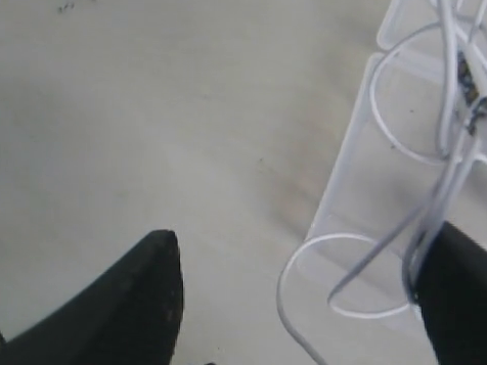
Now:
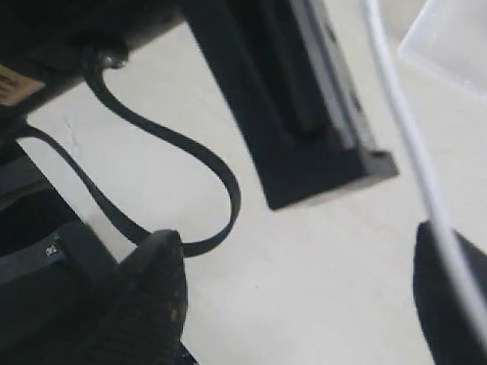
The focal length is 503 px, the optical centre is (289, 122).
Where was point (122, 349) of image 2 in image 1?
on the gripper
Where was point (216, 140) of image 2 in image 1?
hidden
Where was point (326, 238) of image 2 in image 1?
out of view
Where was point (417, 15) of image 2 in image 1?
[315, 213]
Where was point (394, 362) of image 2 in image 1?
out of view
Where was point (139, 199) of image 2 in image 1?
out of view
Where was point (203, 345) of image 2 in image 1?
out of view
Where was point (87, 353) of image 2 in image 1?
on the gripper
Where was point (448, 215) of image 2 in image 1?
out of view
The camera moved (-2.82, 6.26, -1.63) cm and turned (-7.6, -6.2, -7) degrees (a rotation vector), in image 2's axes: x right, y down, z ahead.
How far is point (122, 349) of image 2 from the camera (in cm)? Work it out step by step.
Same point in image 1: it moves with the camera, so can't triangulate
Estimated depth ~ 8.2 cm
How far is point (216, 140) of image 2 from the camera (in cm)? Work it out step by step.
Same point in image 1: hidden, so can't triangulate
Estimated depth ~ 33.7 cm
